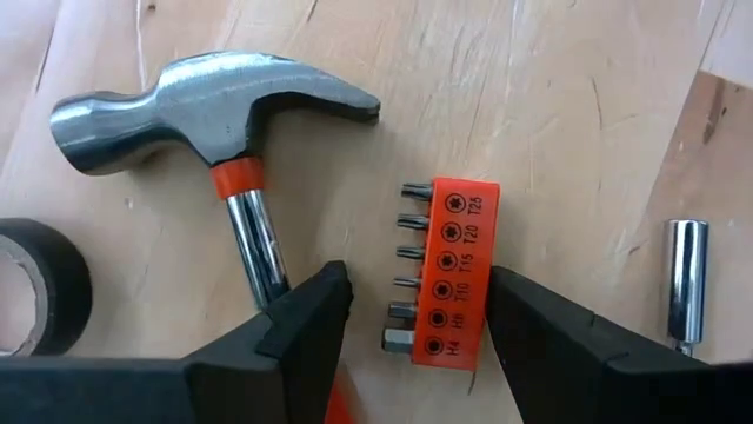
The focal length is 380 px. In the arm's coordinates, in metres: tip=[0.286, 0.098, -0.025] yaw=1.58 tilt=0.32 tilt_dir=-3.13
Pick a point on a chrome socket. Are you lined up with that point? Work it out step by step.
Chrome socket: pixel (685, 283)
Spot straight below the gripper: (415, 281)
Error right in the picture: about 0.071 m
Error up in the picture: about 0.001 m
Picture right, in the arm's axes = (cos(yaw), sin(yaw)) = (cos(1.58), sin(1.58)) = (-0.009, 1.000)
Picture up, in the arm's axes = (-sin(yaw), cos(yaw)) = (-1.000, -0.009)
Move = error right * picture right + error up * picture up = 0.071 * (-0.009, 1.000) + 0.001 * (-1.000, -0.009) = (-0.002, 0.071) m
Goal = tip + move = (0.286, 0.098) + (-0.002, 0.071) = (0.284, 0.169) m
Distance to move = sqrt((-0.002)^2 + 0.071^2) = 0.071 m
Lined up (within 0.02 m)? 0.071 >= 0.02, so no
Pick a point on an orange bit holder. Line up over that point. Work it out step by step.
Orange bit holder: pixel (453, 271)
Spot straight below the gripper: (415, 281)
Error right in the picture: about 0.008 m
Error up in the picture: about 0.006 m
Picture right, in the arm's axes = (cos(yaw), sin(yaw)) = (cos(1.58), sin(1.58)) = (-0.009, 1.000)
Picture up, in the arm's axes = (-sin(yaw), cos(yaw)) = (-1.000, -0.009)
Move = error right * picture right + error up * picture up = 0.008 * (-0.009, 1.000) + 0.006 * (-1.000, -0.009) = (-0.006, 0.008) m
Goal = tip + move = (0.286, 0.098) + (-0.006, 0.008) = (0.280, 0.106) m
Distance to move = sqrt((-0.006)^2 + 0.008^2) = 0.010 m
Lined up already (within 0.02 m)? 0.010 < 0.02, so yes
